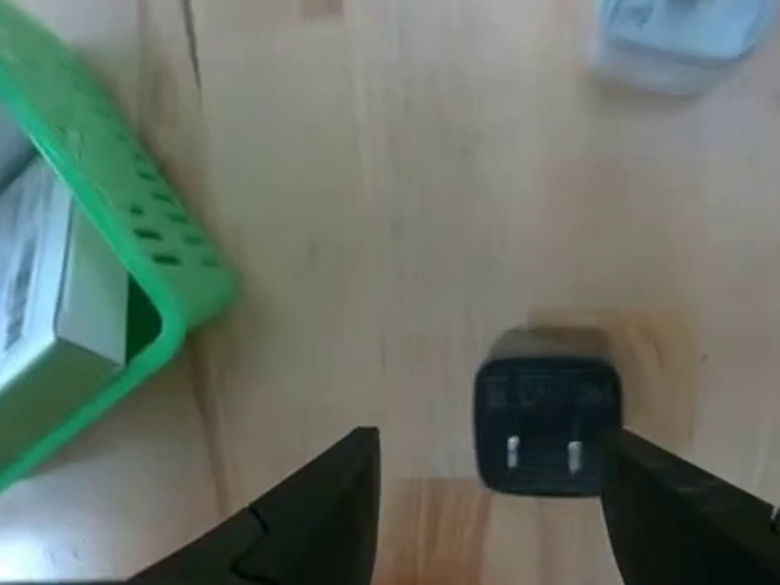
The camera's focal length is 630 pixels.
1. How wide is the small black plug adapter where the fingers would close on it, in cm? Format: JSON
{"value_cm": 4.2}
2. What depth would a depth sensor at the camera report for the small black plug adapter, in cm? Format: JSON
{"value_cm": 17.6}
